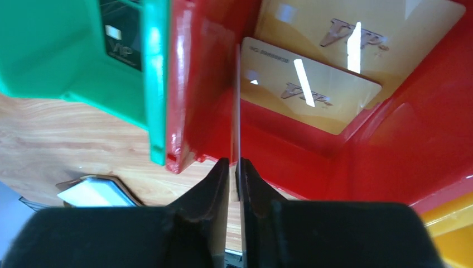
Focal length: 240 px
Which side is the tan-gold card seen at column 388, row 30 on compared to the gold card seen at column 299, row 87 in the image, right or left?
right
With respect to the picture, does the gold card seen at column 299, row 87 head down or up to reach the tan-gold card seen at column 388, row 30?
up
